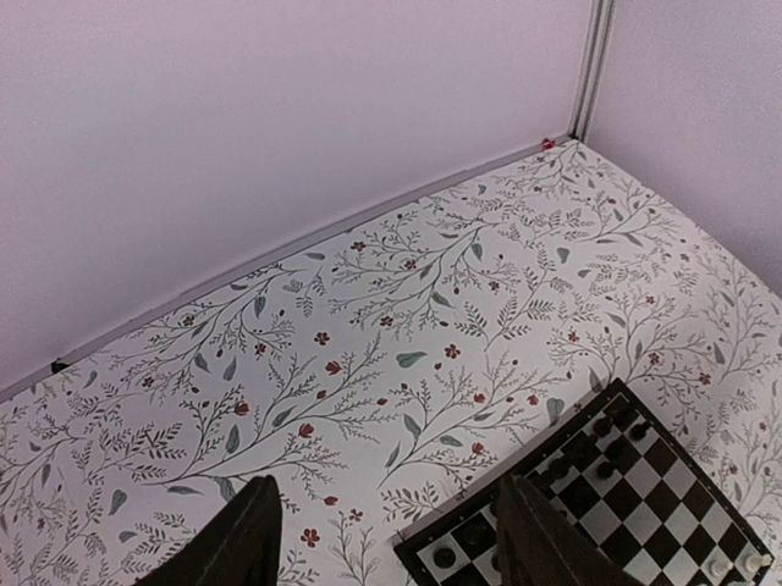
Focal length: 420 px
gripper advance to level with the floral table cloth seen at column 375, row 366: 28.7 cm.
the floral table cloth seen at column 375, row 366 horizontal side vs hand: Left.
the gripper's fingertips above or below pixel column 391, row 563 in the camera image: Above.
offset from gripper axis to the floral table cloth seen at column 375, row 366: Left: 1.4 cm and down: 17.0 cm.
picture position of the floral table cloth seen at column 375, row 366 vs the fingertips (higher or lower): Higher.
